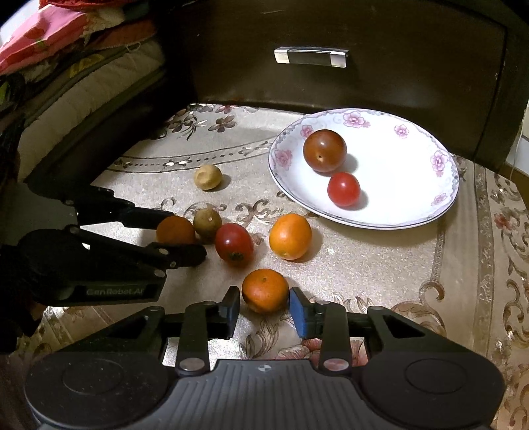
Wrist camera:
<question>What vertical direction in the picture is the orange at pixel (291, 233) from the reddish-brown round fruit at pixel (324, 148), up or down? Return JSON.</question>
<answer>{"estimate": "down"}</answer>
<question>Hey, the place where the orange at pixel (291, 233) is: how would the white floral bowl at pixel (405, 172) have to move to get there, in the camera's left/right, up/down and forward/back? I need it in centimetres. Positive means right and up and forward. Return JSON.</question>
<answer>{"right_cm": -12.2, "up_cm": -6.1, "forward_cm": -4.2}</answer>
<question>In the wrist camera image, does the white floral bowl at pixel (405, 172) need to be moved right or left to be at the reddish-brown round fruit at pixel (324, 148)? Return JSON.</question>
<answer>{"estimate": "left"}</answer>
<question>if the fingers only open to 7 cm, is the orange at pixel (291, 233) narrow enough for them? Return JSON.</question>
<answer>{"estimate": true}</answer>
